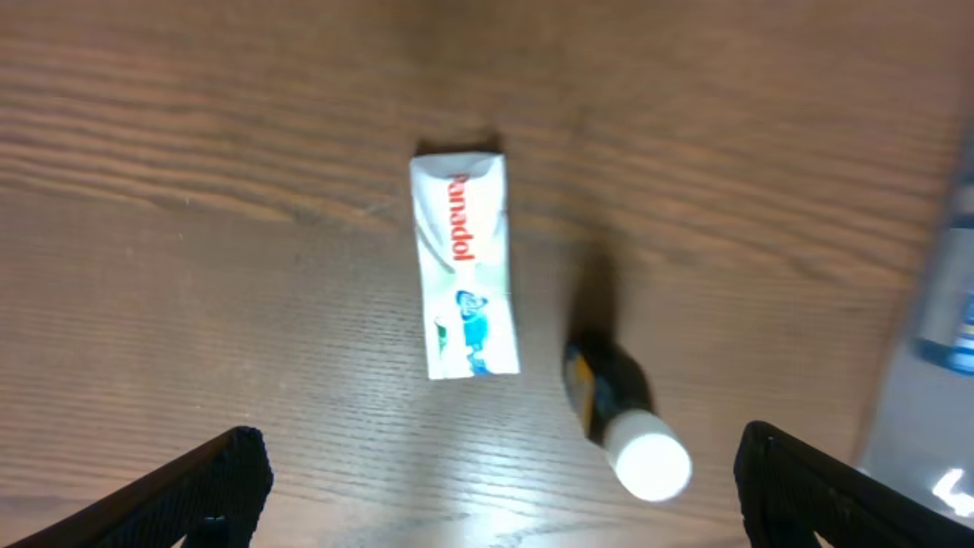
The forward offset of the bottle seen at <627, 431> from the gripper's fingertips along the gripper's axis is 9cm.
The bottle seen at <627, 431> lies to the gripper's right.
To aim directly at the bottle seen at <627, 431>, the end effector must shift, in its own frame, down.
